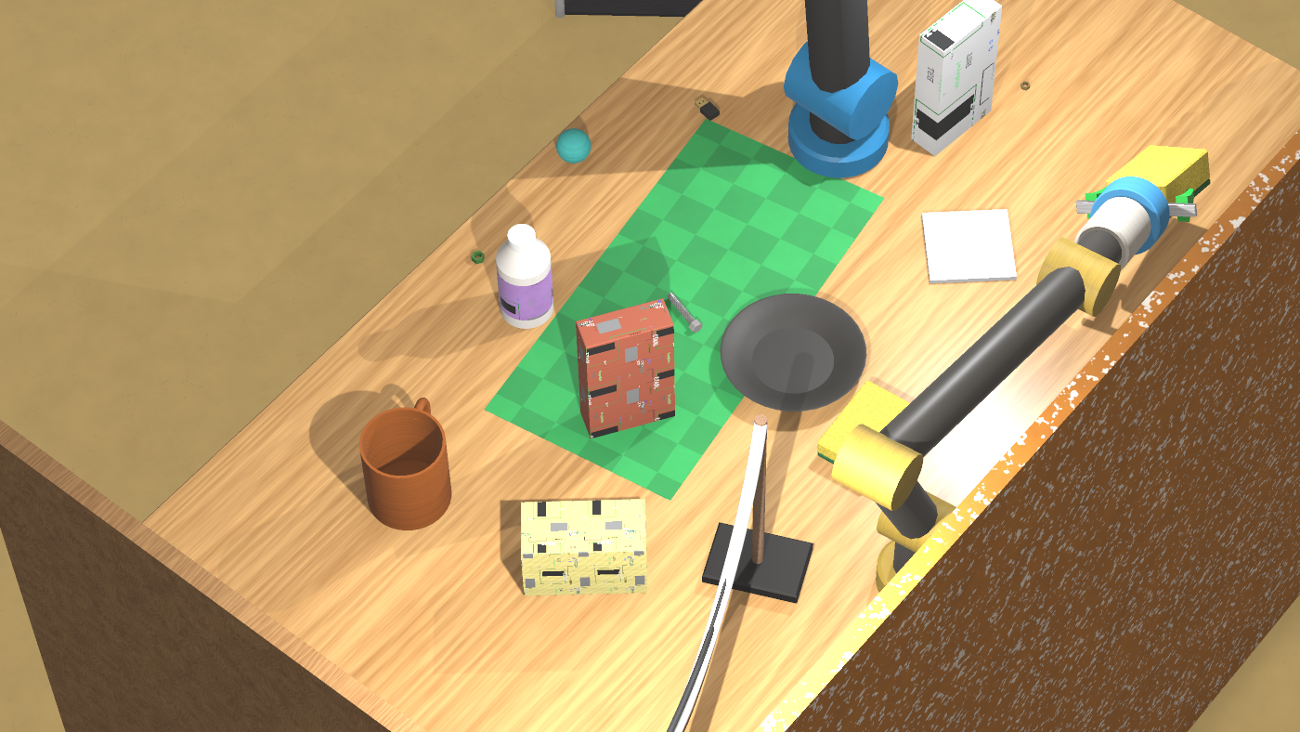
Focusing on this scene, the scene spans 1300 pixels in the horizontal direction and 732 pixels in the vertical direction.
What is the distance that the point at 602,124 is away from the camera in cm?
376.7

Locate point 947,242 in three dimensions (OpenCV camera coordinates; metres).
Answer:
(0.332, -0.137, 3.651)

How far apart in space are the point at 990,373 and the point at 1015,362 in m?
0.045

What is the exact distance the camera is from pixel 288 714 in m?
3.050

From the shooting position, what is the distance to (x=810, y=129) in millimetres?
3713

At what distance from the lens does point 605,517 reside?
335.2 cm

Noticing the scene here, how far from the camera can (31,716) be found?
409.3 centimetres

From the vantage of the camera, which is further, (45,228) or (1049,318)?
(45,228)

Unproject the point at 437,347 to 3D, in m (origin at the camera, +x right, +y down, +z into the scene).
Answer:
(-0.232, -0.020, 3.583)

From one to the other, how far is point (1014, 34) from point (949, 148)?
0.629 feet

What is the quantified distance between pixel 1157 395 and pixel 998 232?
0.573 meters

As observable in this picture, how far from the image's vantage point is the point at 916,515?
125.69 inches

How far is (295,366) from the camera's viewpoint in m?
4.406

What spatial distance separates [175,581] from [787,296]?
34.30 inches

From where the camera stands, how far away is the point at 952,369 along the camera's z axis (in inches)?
124.69

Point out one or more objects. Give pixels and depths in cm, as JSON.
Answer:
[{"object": "ball", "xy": [573, 146], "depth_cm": 370.4}, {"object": "plate", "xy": [793, 352], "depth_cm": 356.7}]

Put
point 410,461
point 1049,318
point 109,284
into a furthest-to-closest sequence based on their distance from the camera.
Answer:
point 109,284 → point 410,461 → point 1049,318

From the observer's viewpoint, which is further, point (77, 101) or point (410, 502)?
point (77, 101)
